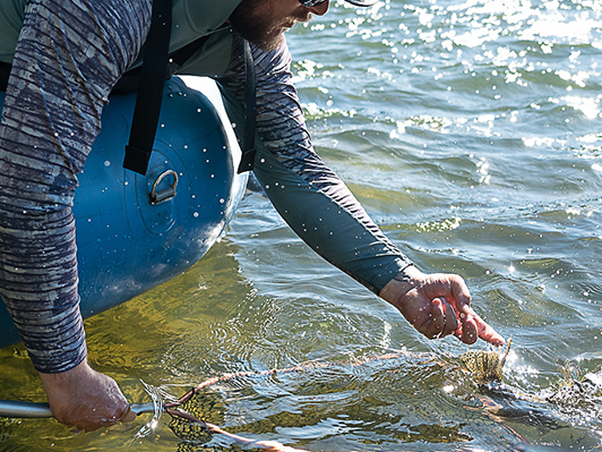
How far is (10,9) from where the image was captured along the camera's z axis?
2200 millimetres

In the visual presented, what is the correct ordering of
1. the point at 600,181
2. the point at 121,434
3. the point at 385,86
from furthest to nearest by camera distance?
the point at 385,86
the point at 600,181
the point at 121,434

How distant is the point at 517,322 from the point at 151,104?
6.20 feet

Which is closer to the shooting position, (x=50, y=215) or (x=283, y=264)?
(x=50, y=215)

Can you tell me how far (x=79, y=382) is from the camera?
85.1 inches

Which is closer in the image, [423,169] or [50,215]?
[50,215]

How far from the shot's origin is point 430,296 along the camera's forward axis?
272 centimetres

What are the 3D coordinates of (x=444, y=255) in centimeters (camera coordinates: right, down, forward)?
(72, 15, 396)

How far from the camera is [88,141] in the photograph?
6.90ft

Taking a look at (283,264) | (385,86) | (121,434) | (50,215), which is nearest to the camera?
(50,215)

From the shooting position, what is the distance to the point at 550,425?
2697 millimetres

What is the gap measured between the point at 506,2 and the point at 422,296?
23.2 feet

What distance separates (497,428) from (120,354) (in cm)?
145

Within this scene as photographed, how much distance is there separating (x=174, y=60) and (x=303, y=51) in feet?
16.6

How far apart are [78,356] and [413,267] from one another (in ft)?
4.06

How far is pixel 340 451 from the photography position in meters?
2.52

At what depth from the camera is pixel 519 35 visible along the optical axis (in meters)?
7.70

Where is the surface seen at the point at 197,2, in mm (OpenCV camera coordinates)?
(-301, -648, 2286)

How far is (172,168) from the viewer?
2.80 metres

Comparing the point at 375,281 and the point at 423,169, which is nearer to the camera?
the point at 375,281

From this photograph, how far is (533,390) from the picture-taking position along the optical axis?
9.59 ft

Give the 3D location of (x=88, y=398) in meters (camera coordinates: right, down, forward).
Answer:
(-0.58, 0.47, 2.18)

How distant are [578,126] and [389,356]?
127 inches
